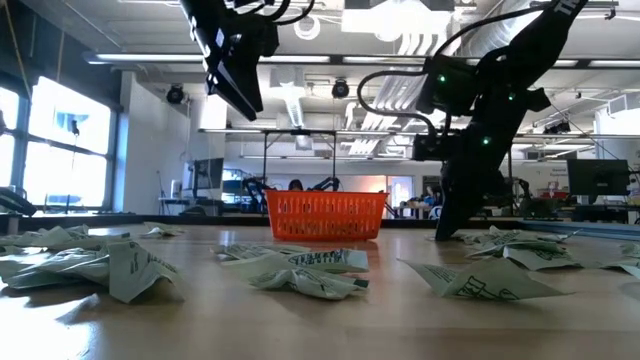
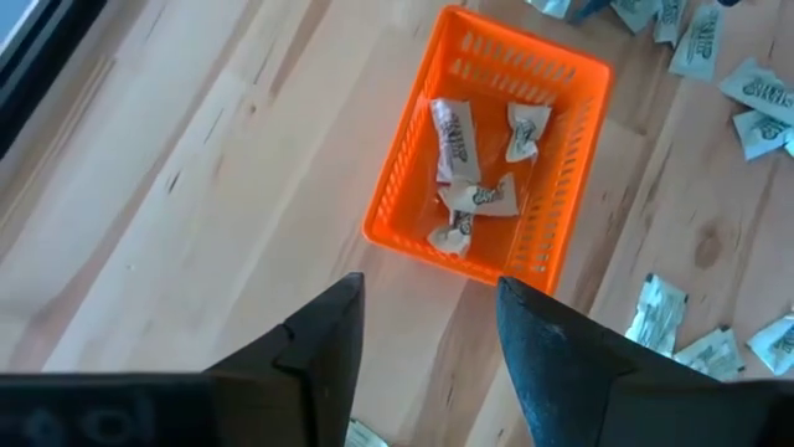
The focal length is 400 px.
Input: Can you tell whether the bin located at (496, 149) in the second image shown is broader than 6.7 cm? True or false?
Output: true
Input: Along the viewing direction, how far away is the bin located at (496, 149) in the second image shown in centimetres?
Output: 29.0 cm
